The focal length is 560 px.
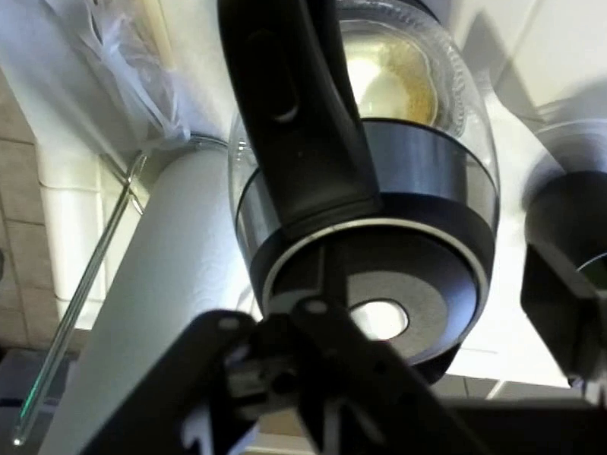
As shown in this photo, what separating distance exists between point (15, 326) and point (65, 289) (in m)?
1.84

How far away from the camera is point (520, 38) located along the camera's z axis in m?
0.41

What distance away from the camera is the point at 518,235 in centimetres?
53.0

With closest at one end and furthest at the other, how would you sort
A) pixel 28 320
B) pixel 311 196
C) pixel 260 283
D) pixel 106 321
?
pixel 311 196
pixel 260 283
pixel 106 321
pixel 28 320

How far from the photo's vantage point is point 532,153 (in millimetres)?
467

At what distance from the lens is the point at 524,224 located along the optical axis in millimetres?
509

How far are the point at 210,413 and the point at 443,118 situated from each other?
207 mm

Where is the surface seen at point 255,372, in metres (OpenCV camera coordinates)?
(-0.010, 0.029, 0.114)

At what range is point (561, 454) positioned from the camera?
0.08 meters

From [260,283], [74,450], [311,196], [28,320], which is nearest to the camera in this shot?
[311,196]

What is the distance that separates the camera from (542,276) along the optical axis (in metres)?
0.15

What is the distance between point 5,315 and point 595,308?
2.37 metres

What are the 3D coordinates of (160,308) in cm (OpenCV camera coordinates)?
(-9.1, 5.2, 36.5)

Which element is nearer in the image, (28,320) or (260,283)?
(260,283)

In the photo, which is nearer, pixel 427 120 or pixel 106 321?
pixel 427 120

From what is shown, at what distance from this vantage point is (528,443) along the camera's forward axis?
0.09 m

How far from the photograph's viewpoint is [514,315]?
61.7 centimetres

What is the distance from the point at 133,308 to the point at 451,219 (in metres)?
0.23

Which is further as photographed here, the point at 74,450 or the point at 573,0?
the point at 573,0

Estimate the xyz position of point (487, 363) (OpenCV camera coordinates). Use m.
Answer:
(0.228, 0.168, 0.682)

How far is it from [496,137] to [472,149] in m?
0.22

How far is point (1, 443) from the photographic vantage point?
221.5cm

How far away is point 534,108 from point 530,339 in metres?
0.32
